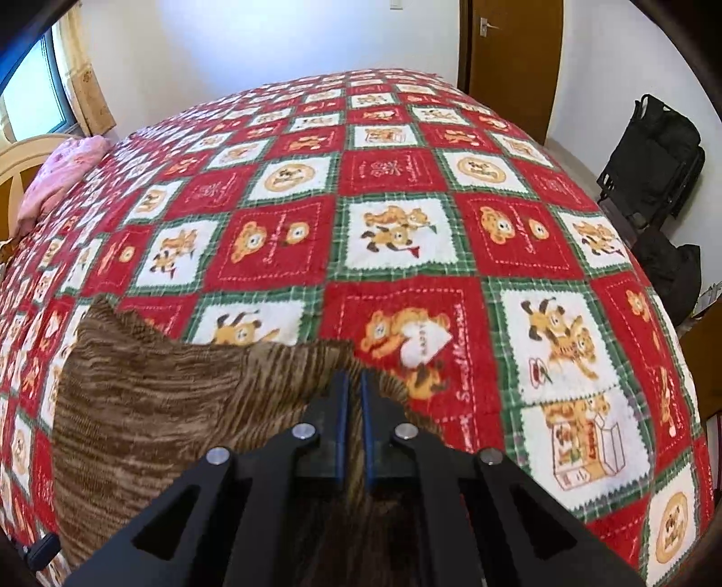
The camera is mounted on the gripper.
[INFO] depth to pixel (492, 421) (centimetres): 11.1
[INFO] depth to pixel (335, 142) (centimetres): 29.7
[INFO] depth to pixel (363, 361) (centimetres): 13.7
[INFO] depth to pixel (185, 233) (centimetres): 22.3
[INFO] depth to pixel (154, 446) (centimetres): 9.0
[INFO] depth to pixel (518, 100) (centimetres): 142.2
